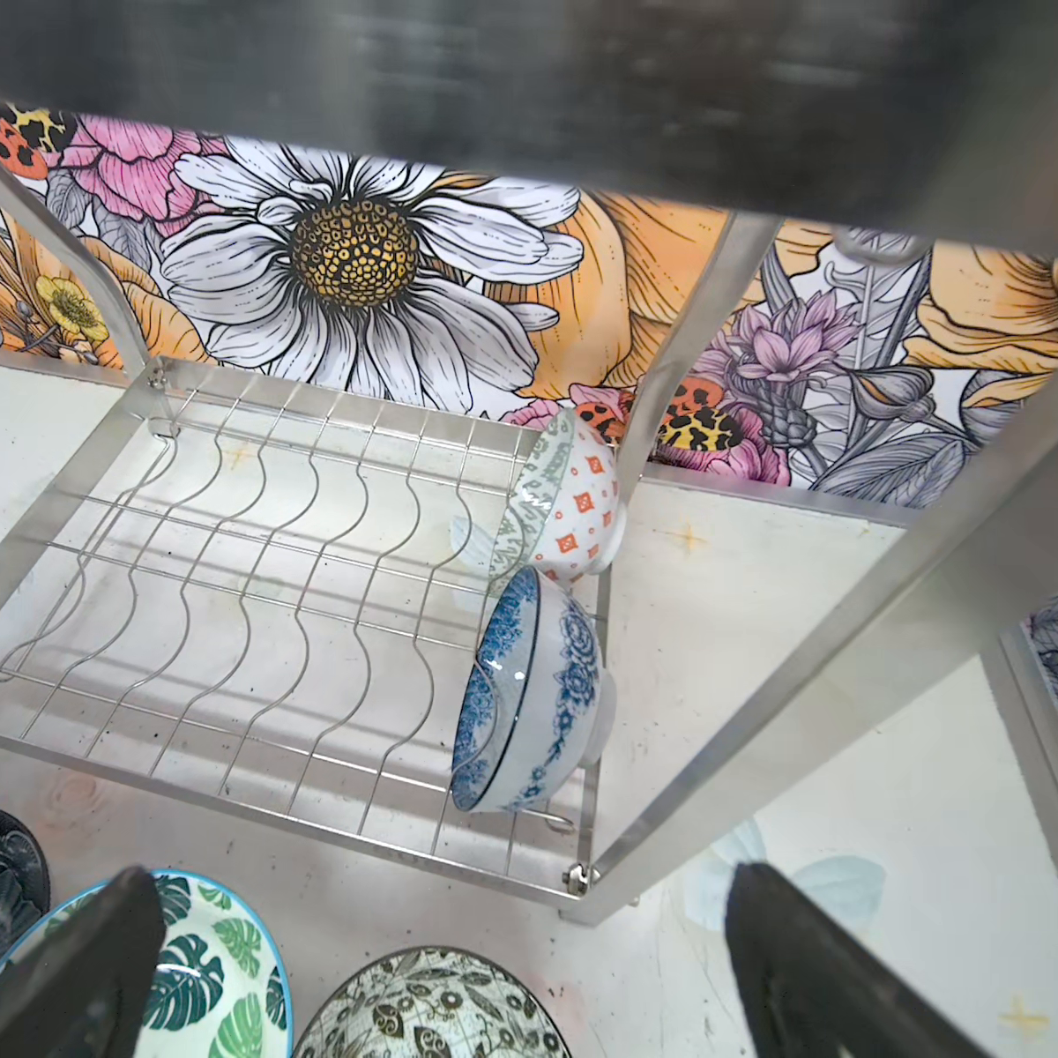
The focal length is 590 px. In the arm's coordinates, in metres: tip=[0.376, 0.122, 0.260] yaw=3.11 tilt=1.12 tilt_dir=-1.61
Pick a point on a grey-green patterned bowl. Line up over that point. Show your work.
Grey-green patterned bowl: pixel (435, 1001)
Spot straight below the gripper: (425, 987)
Offset right in the image ≈ 0.005 m
Offset up in the image ≈ -0.004 m
Image right, in the arm's axes = (cos(yaw), sin(yaw)) = (cos(3.11), sin(3.11)) = (-1.000, 0.032)
Image up, in the arm's axes = (-sin(yaw), cos(yaw)) = (-0.032, -1.000)
Move = offset right · image right + offset up · image up = 0.005 · (-1.000, 0.032) + (-0.004) · (-0.032, -1.000) = (-0.005, 0.004) m
Target = tip + move = (0.376, 0.122) + (-0.005, 0.004) = (0.371, 0.126) m
Distance to move = √((-0.005)² + 0.004²) = 0.006 m
Lined up already (within 0.02 m)? 0.006 < 0.02, so yes
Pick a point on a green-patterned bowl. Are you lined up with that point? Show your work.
Green-patterned bowl: pixel (217, 1011)
Spot straight below the gripper: (425, 987)
Offset right in the image ≈ -0.093 m
Offset up in the image ≈ -0.007 m
Image right, in the arm's axes = (cos(yaw), sin(yaw)) = (cos(3.11), sin(3.11)) = (-1.000, 0.032)
Image up, in the arm's axes = (-sin(yaw), cos(yaw)) = (-0.032, -1.000)
Move = offset right · image right + offset up · image up = -0.093 · (-1.000, 0.032) + (-0.007) · (-0.032, -1.000) = (0.093, 0.004) m
Target = tip + move = (0.376, 0.122) + (0.093, 0.004) = (0.469, 0.126) m
Distance to move = √(0.093² + 0.004²) = 0.093 m
Lined up (within 0.02 m)? 0.093 ≥ 0.02, so no
